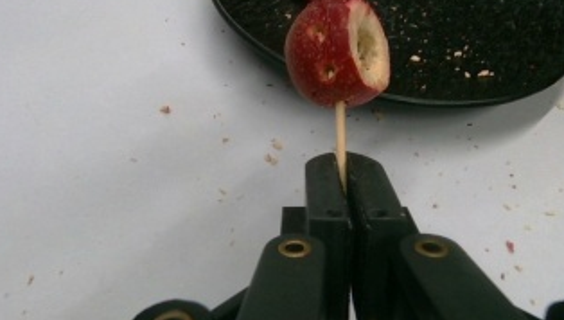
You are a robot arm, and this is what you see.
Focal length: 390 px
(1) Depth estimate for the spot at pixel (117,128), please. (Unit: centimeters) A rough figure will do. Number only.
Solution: 17
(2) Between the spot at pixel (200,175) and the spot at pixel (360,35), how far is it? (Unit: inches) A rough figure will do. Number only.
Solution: 4
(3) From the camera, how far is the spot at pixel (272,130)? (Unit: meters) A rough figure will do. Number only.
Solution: 0.18
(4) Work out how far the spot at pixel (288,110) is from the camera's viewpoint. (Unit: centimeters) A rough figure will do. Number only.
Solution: 18
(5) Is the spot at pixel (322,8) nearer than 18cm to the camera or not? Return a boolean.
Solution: True
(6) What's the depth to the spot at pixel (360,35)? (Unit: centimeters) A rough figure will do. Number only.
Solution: 9
